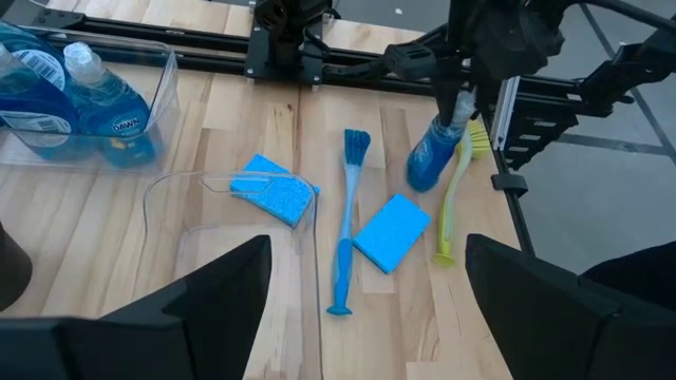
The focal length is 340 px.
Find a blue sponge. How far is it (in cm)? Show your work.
Position in the image: (386, 239)
Edges: (375, 216), (410, 248)
Apparent size = sqrt((410 - 375)**2 + (248 - 216)**2) = 47 px
Real size ~ 6.3 cm
Distance from the camera = focal length * real size / apparent size = 340 * 6.3 / 47 = 45.6 cm
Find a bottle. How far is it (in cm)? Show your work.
Position in the image: (430, 156)
Edges: (427, 132), (455, 148)
Apparent size = sqrt((455 - 427)**2 + (148 - 132)**2) = 32 px
Real size ~ 4.0 cm
Distance from the camera = focal length * real size / apparent size = 340 * 4.0 / 32 = 42.5 cm
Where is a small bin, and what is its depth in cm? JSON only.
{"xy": [139, 59], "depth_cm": 53.2}
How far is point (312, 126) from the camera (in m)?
0.54
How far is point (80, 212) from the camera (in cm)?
41.2
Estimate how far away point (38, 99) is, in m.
0.36
